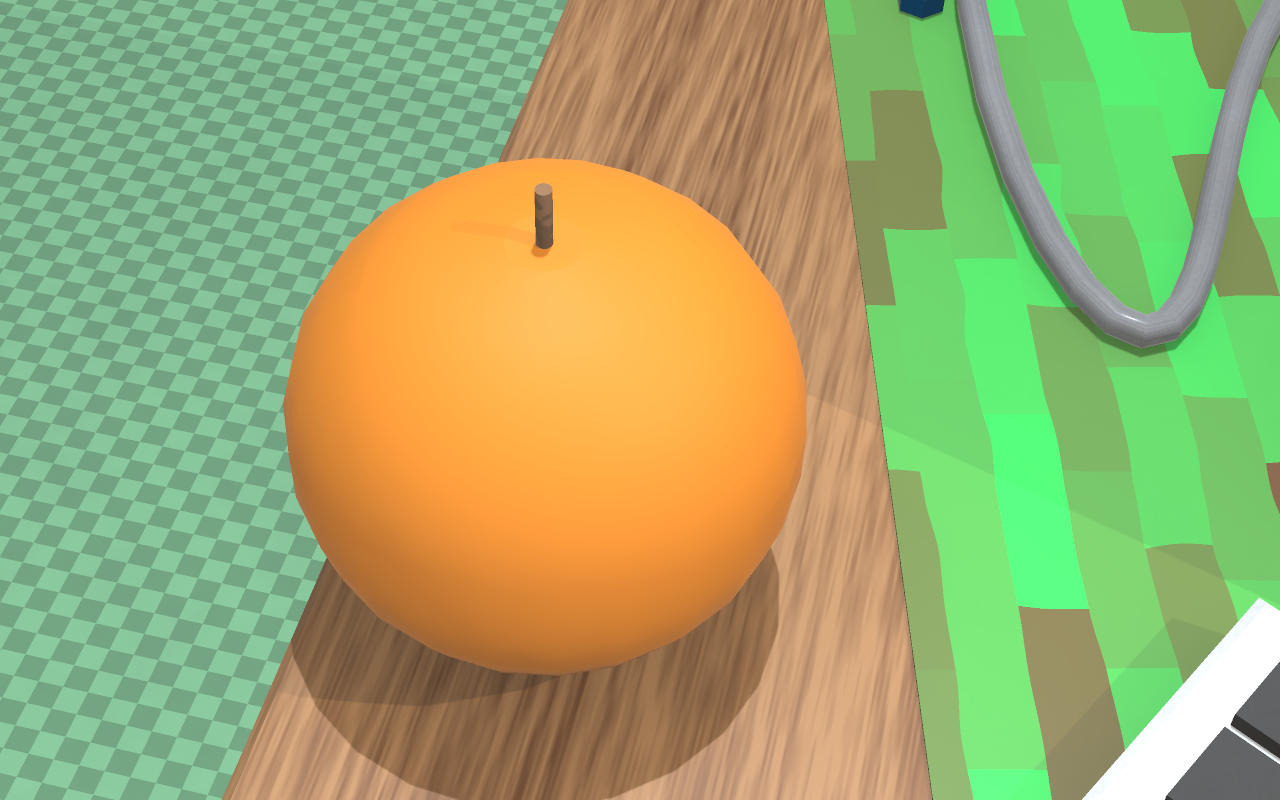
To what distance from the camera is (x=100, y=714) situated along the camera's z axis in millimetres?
1279

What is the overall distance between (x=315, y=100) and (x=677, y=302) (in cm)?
147.2

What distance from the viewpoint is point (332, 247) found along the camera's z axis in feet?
5.17

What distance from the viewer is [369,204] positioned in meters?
1.61

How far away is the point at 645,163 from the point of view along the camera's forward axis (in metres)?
0.40

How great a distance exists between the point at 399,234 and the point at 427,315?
1.9cm

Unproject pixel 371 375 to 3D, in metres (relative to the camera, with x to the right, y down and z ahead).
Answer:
(-0.037, -0.003, 0.271)

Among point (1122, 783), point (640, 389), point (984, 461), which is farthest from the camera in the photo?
point (984, 461)

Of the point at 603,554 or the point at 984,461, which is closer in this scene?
the point at 603,554

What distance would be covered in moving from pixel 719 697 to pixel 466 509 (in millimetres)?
68

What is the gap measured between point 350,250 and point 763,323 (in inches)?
2.47

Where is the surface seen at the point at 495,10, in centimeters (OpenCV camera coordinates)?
(-13.3, -35.8, 178.5)

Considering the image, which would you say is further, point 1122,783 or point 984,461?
point 984,461

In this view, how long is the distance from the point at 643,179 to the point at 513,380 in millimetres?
47

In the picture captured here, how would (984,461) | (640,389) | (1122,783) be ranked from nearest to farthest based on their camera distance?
1. (640,389)
2. (1122,783)
3. (984,461)

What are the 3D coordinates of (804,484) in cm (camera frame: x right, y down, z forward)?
(2.9, 1.5, 34.2)

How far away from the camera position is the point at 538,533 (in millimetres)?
266

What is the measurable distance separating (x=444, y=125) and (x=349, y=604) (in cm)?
138.6

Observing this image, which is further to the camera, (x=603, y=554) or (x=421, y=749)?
(x=421, y=749)

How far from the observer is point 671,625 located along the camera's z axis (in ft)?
0.94

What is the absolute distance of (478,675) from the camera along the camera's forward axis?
1.031 ft

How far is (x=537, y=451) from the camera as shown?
26.3 cm

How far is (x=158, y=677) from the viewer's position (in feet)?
4.26
